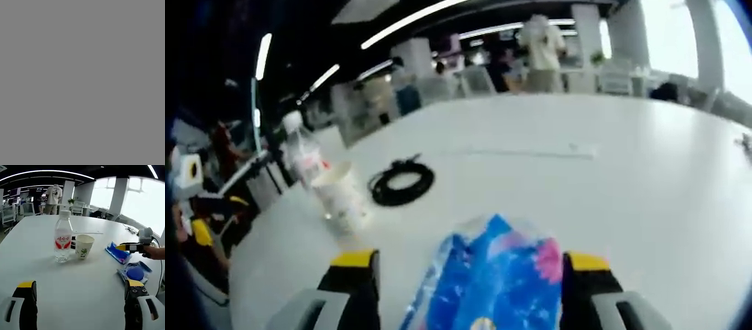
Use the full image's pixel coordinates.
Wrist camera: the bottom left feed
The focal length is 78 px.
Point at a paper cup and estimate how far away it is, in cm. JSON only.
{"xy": [84, 246], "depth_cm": 26.7}
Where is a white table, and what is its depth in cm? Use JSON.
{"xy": [26, 268], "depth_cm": 21.7}
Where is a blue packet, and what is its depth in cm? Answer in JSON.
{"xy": [117, 252], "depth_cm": 36.1}
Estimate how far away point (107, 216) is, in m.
2.538
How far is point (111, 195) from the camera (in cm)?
257.2
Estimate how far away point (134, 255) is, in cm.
40.6
